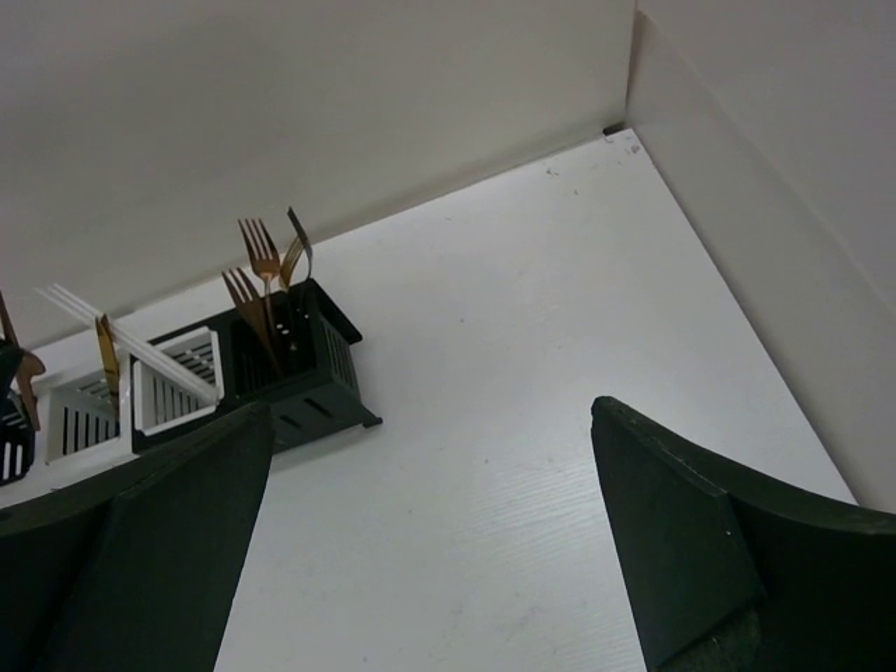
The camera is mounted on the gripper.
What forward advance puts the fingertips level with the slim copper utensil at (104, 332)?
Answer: Around 22.8 cm.
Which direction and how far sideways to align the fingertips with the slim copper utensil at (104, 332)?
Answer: Left 29.2 cm.
